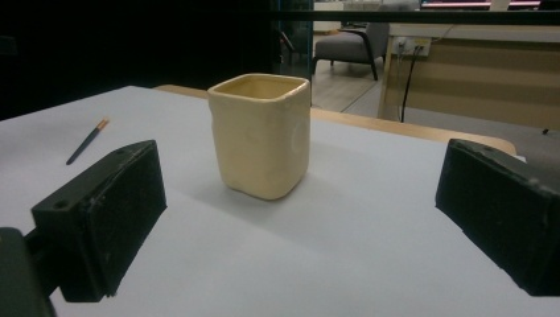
Where along the depth axis is the point at [130, 219], counting from the camera? Somewhere near 7.3cm.
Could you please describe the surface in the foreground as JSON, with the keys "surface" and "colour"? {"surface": "tabletop", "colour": "white"}
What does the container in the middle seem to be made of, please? Glazed ceramic
Work out how far the cup at pixel [262, 135] is from the camera's viewpoint. The cup at pixel [262, 135] sits about 25.7cm away.
Please report the distance between the lens and the point at [342, 20]. The depth is 114.7cm.
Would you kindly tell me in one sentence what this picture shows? A cream-coloured, square-sided cup stands on a white tabletop between two dark gripper fingers, with a thin pencil-like object to the left and a grey chair in the background.
The point at [351, 32] is how far from the cup at pixel [262, 135]? approx 344.9cm
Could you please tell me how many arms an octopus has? An octopus has eight arms.
